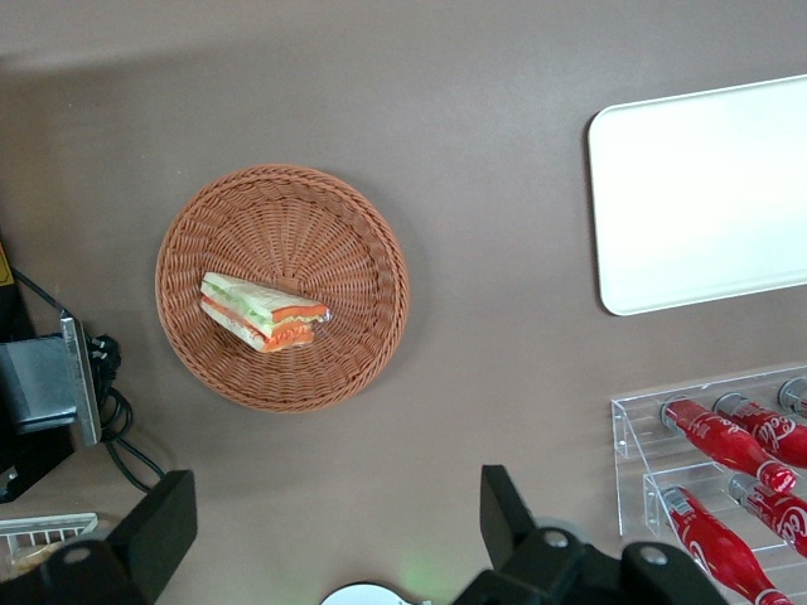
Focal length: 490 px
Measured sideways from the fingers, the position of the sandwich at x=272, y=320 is 128 mm left.
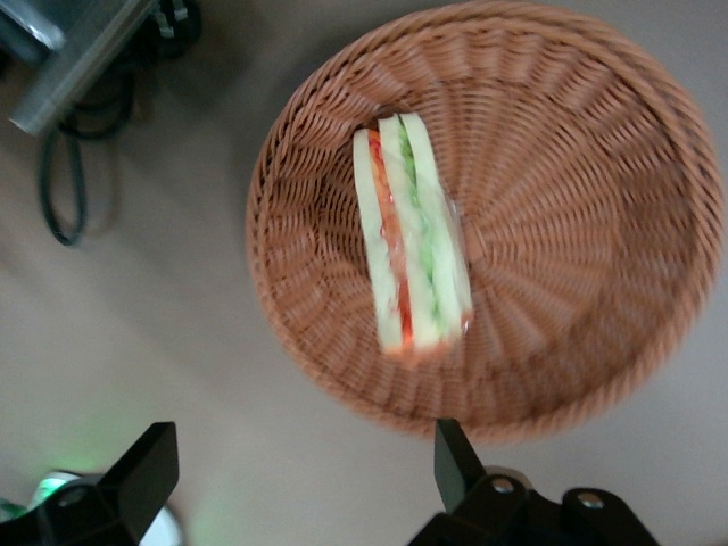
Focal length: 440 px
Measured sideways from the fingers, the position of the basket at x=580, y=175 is 159 mm right.
